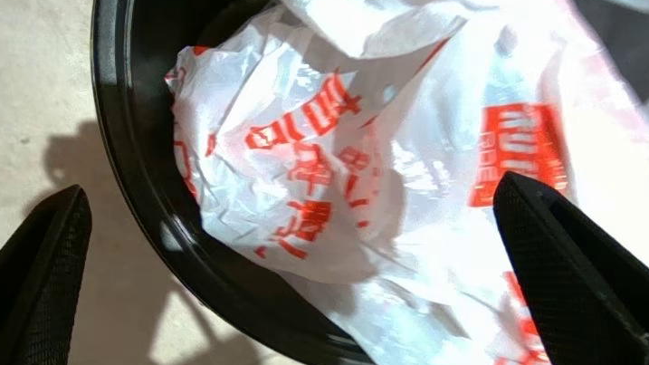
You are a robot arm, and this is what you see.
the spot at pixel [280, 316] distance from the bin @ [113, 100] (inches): 4.1
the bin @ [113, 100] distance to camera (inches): 8.2
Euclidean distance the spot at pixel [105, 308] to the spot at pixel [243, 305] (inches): 11.4
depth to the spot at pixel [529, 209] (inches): 4.4
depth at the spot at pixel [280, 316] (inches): 8.9
